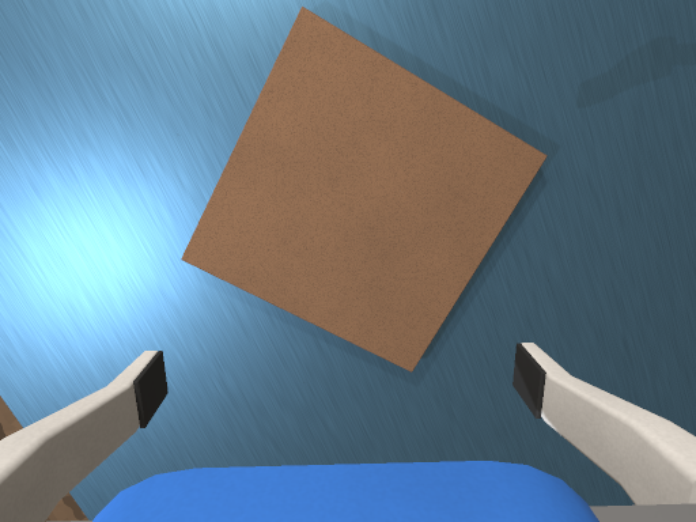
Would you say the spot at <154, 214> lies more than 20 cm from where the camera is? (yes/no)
Yes

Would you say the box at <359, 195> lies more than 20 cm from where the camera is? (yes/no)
Yes

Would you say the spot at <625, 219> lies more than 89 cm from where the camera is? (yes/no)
No

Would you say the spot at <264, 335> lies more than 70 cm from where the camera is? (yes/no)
No

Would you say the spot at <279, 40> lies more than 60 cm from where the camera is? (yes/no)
No

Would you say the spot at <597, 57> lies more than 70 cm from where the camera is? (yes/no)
No

